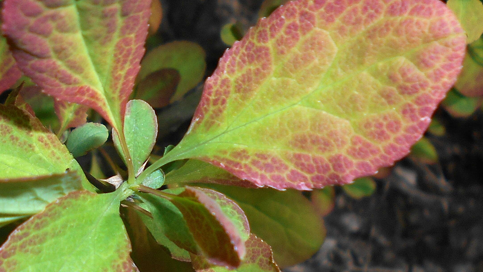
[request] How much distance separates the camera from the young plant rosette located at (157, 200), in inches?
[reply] 4
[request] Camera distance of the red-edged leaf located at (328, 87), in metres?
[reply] 0.10
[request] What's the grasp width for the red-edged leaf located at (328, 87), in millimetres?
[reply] 25
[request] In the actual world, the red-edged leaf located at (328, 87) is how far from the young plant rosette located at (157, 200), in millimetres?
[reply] 29
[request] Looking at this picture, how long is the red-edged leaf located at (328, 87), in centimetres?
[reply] 4
